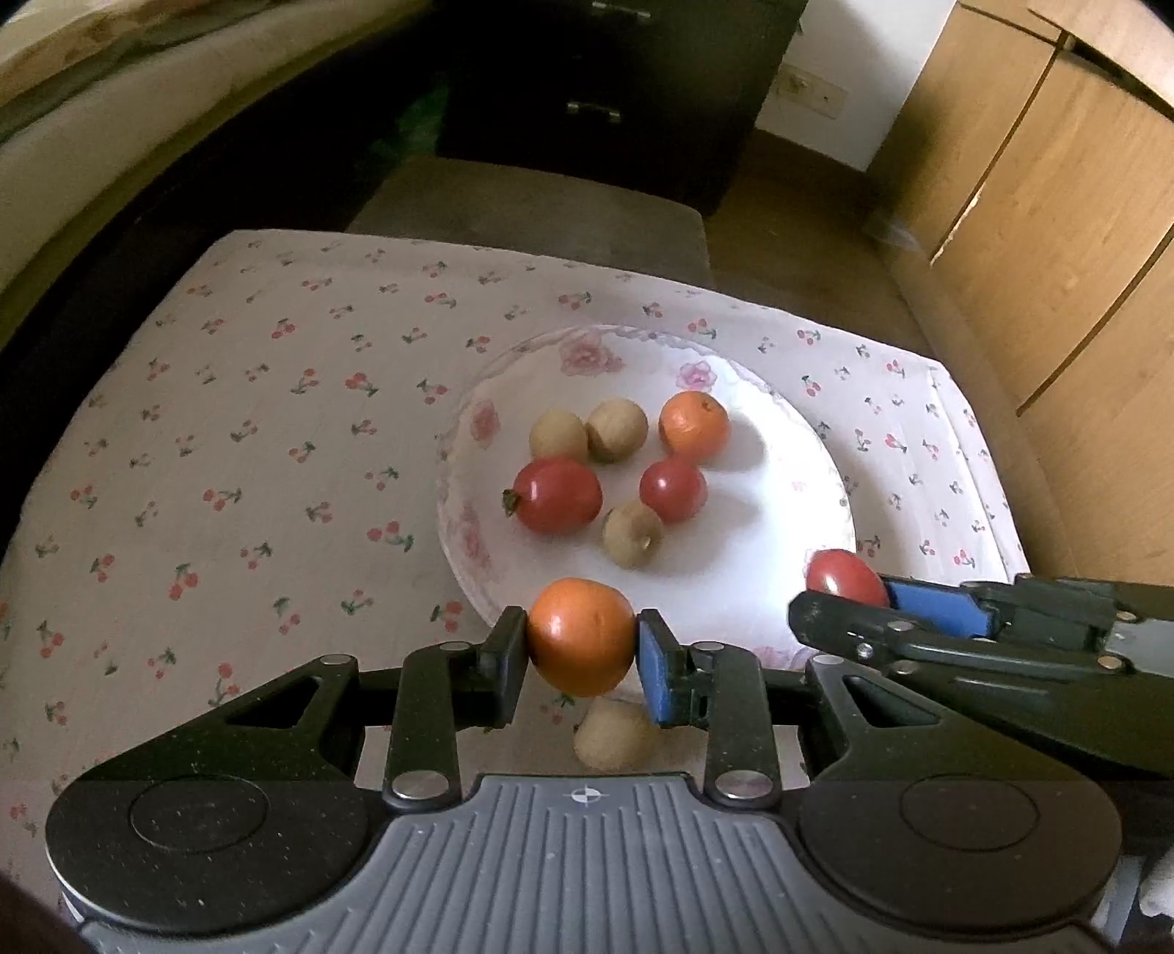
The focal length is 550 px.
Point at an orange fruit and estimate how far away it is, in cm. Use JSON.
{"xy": [580, 630], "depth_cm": 14.0}
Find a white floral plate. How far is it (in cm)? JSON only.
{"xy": [723, 577], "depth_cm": 23.5}
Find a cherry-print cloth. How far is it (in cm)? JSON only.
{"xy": [230, 518], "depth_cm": 20.1}
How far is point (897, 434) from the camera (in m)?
0.324
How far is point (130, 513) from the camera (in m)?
0.185
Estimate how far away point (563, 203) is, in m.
0.407
